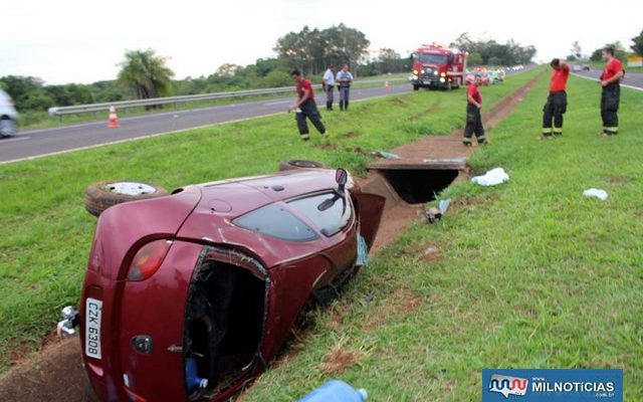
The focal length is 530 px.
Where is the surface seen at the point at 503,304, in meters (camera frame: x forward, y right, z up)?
(3.47, 1.20, -0.68)

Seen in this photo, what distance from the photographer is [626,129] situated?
10.7m

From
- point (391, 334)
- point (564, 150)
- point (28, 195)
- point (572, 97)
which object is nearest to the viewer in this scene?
point (391, 334)

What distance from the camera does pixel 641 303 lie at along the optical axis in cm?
329

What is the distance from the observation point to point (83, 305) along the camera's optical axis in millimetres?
2740

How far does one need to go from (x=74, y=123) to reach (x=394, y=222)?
16.5 m

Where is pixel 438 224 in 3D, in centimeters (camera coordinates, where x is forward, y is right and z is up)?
(574, 127, -26)

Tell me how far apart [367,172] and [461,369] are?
7.05 meters

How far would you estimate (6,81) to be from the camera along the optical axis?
1310 inches

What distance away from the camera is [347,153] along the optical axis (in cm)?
1021

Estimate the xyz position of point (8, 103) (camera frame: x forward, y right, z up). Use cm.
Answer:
(1493, -885, 277)

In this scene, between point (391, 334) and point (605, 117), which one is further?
point (605, 117)

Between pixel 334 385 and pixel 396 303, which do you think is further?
pixel 396 303

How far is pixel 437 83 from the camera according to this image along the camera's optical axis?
30.5m

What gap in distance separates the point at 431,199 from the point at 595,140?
10.3 ft

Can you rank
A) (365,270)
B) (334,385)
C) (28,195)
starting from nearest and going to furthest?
(334,385) < (365,270) < (28,195)

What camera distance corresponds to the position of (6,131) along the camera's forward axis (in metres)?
14.6

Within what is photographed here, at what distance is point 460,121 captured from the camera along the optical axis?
17.5 meters

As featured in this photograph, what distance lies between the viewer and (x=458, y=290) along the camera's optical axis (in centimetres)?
380

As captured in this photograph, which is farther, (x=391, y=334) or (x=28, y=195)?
(x=28, y=195)

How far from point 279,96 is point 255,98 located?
193cm

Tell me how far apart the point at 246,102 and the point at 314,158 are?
20004 mm

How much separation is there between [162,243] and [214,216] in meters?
0.37
